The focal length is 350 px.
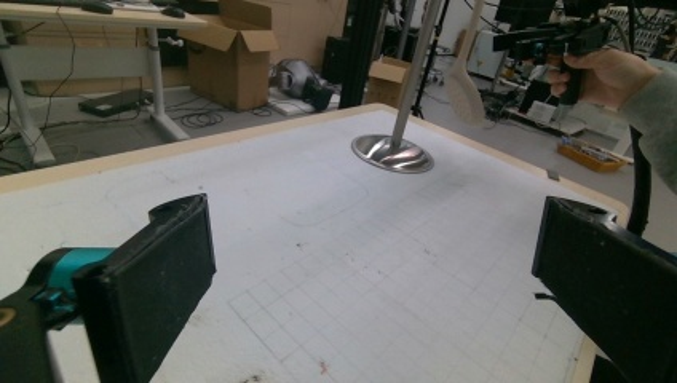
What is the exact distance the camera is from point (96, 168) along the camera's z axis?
0.43 meters

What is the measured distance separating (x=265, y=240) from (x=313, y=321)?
113 millimetres

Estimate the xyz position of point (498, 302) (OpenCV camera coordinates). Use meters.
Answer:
(0.164, 0.113, 0.353)

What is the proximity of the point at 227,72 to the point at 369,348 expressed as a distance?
2.36 meters

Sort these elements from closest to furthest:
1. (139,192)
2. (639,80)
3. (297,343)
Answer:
(297,343) → (139,192) → (639,80)

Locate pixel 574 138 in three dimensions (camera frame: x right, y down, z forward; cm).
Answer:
(224.7, -51.3, 328.7)

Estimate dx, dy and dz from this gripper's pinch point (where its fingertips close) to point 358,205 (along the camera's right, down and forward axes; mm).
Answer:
(16, 10, 346)

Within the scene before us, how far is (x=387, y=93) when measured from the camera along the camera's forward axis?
284.3 centimetres

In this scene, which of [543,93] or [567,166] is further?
[543,93]

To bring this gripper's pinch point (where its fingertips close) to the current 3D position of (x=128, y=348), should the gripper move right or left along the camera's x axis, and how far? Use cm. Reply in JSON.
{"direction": "left", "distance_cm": 4.4}

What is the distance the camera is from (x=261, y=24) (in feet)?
7.70

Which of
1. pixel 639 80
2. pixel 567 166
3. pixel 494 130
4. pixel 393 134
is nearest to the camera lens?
pixel 639 80

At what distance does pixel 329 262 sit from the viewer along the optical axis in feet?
1.17

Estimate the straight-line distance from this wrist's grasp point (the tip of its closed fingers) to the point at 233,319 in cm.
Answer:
21.5

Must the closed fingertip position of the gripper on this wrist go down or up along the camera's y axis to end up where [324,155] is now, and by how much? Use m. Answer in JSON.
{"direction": "up", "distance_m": 0.067}

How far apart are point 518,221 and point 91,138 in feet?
6.49

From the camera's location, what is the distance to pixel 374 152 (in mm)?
602

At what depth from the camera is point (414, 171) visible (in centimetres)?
57.0

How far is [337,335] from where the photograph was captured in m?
0.28

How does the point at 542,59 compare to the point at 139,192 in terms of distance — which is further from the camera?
the point at 542,59

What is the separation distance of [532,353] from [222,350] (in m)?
0.26

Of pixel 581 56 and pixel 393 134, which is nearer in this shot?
pixel 581 56

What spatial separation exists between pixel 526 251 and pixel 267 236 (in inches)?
12.72

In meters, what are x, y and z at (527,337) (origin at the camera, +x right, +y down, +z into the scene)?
(0.175, 0.136, 0.320)

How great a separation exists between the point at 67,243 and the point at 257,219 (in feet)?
0.58

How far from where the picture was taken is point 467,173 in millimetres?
616

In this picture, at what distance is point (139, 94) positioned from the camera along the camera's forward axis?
7.152 ft
